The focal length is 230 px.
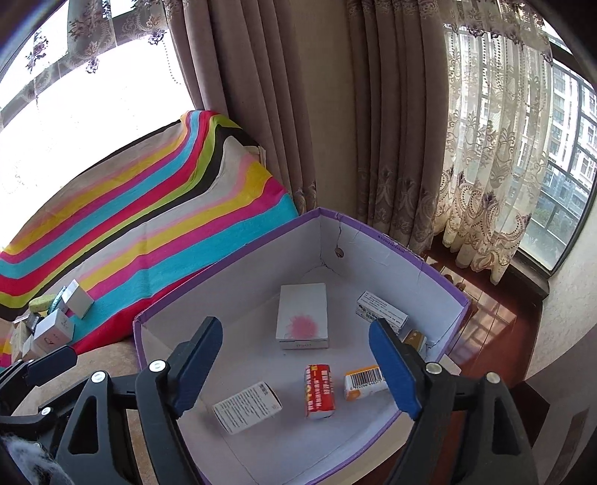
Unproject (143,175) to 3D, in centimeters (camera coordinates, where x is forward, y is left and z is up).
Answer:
(52.2, 42.9, 23.6)

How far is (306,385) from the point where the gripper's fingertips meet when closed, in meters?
0.153

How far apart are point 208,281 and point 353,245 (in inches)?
7.90

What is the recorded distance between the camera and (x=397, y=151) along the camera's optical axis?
2.319ft

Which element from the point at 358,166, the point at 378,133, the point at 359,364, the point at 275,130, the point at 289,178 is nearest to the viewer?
the point at 359,364

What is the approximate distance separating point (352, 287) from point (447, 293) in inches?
6.48

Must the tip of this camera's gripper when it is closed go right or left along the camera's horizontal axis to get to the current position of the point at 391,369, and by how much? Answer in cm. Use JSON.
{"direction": "right", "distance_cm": 3.9}

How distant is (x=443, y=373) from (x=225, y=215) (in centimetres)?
35.7

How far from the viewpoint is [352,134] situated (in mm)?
775

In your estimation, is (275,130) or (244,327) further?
(275,130)

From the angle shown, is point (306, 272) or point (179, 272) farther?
point (306, 272)

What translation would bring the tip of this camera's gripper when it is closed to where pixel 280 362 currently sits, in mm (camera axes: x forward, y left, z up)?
(154, 19, -102)

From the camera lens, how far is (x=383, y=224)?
3.066 ft

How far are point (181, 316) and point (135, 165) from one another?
0.551 meters

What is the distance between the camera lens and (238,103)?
0.415 m

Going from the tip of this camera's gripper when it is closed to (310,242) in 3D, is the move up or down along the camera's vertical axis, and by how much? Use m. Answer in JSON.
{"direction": "up", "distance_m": 0.060}

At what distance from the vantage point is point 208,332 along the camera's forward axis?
9.5 centimetres

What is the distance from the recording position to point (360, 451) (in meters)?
0.116

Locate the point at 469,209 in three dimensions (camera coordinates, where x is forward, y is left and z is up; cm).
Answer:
(67.8, -66.9, 18.8)

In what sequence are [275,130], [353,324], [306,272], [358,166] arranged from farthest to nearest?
[358,166], [275,130], [306,272], [353,324]

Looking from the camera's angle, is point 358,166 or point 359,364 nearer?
point 359,364

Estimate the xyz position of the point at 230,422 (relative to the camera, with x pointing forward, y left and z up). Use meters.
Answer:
(0.188, 0.066, -0.171)

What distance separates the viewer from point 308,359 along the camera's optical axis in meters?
0.283

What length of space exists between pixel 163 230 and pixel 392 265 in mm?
374

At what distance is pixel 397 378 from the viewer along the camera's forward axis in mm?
75

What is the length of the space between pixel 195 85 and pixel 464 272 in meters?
1.214

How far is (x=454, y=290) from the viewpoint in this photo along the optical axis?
0.199m
